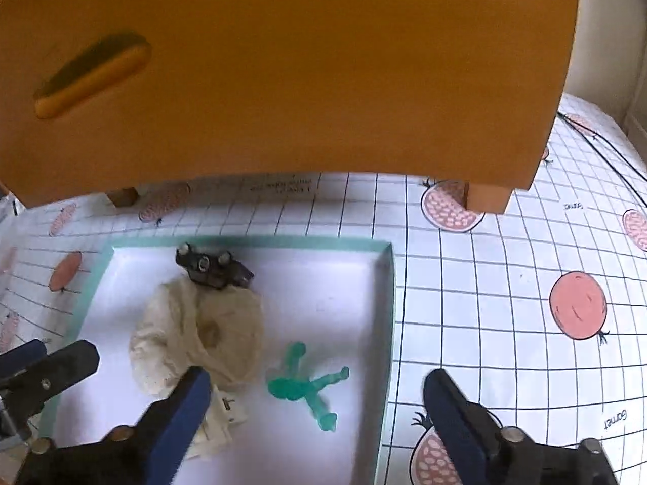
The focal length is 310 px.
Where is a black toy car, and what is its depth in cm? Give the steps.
Pixel: (219, 271)
Opposite edges: (210, 286), (216, 255)
Span in pixels = √((216 − 210)² + (286 − 255)²) = 32 px
Actual span ≈ 2.4 cm
Distance from the camera = focal length × actual span ÷ span in pixels = 310 × 2.4 ÷ 32 = 23.2 cm
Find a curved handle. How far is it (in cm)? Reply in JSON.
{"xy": [118, 56], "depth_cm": 8.1}
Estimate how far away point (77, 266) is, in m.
0.324
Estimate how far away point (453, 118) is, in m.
0.089
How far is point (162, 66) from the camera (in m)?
0.086
